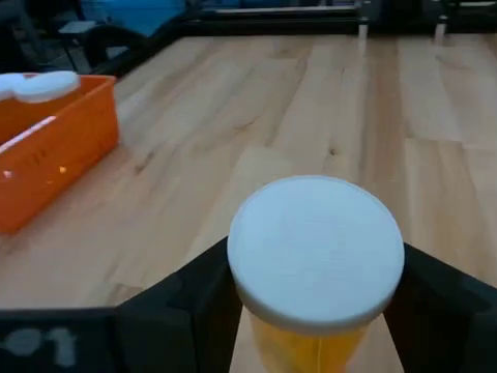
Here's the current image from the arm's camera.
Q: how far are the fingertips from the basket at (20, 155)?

216 mm

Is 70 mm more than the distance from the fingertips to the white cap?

yes

